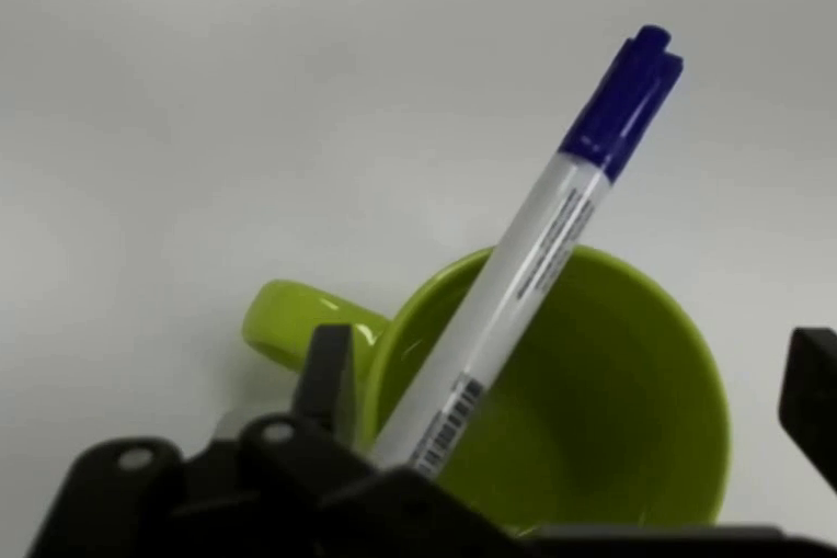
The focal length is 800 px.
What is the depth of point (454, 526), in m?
0.089
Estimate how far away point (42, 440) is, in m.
0.261
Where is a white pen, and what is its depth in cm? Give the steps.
Location: (489, 314)
Endpoints: (502, 237), (560, 272)
Size in pixels = √((560 − 502)² + (272 − 237)²) = 68 px
True size ≈ 1.4 cm
Depth = focal length × true size ÷ size in pixels = 800 × 1.4 ÷ 68 = 16.5 cm
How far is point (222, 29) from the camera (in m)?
0.298
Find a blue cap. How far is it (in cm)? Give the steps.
Location: (621, 103)
Endpoints: (599, 84), (653, 117)
Size in pixels = √((653 − 599)² + (117 − 84)²) = 63 px
True size ≈ 1.4 cm
Depth = focal length × true size ÷ size in pixels = 800 × 1.4 ÷ 63 = 17.8 cm
